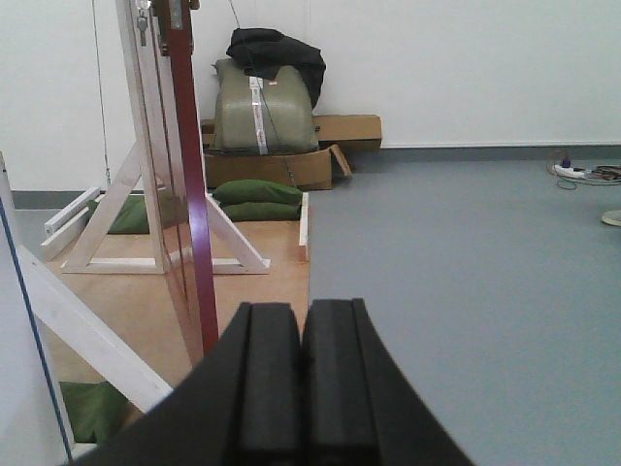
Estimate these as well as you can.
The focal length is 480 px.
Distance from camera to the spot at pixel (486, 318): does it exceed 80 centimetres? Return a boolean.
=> true
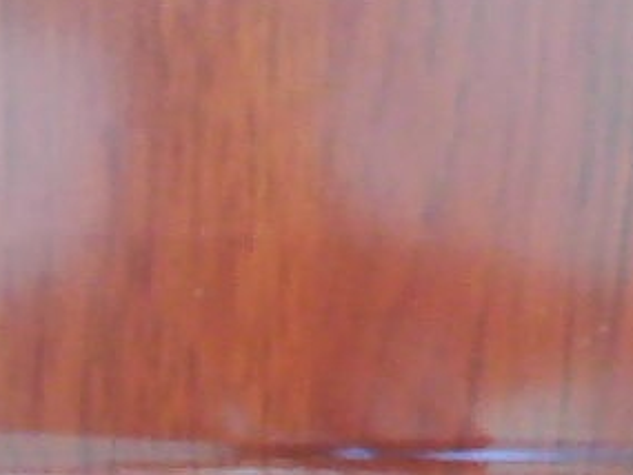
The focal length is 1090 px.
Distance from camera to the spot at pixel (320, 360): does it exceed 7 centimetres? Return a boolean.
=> true
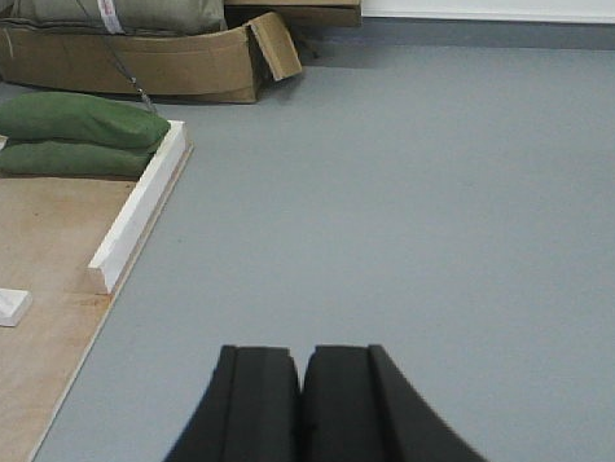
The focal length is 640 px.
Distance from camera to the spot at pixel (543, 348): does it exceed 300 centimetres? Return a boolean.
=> false
